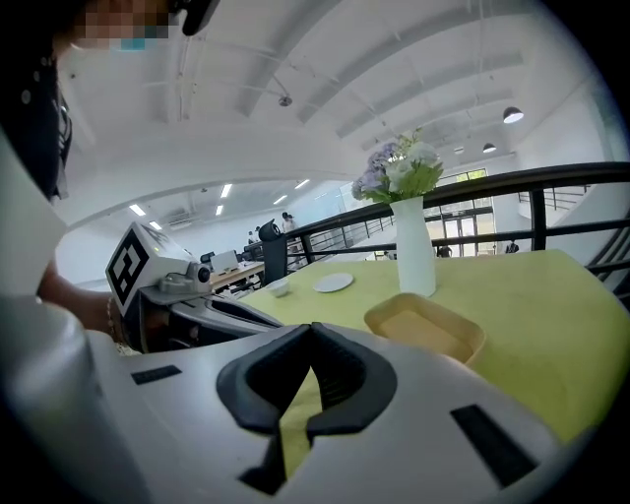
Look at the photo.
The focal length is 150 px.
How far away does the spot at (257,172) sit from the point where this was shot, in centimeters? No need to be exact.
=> 241
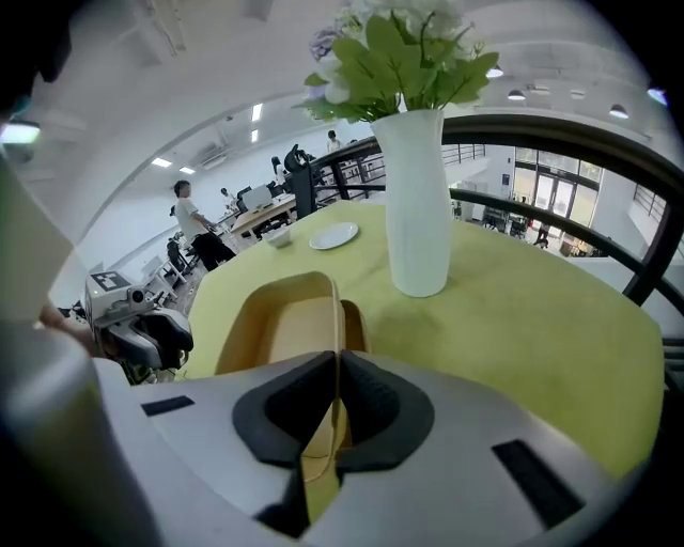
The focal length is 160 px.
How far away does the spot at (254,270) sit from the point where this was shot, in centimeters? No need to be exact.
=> 48
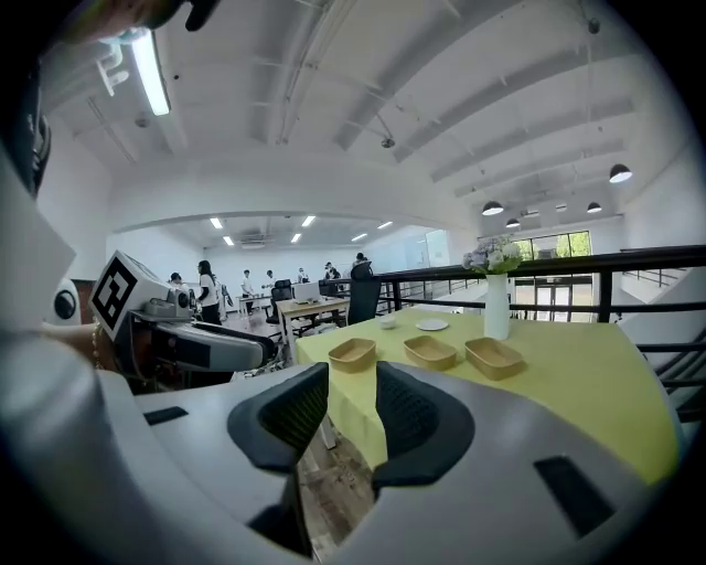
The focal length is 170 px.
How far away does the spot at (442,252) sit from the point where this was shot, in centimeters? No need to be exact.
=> 503
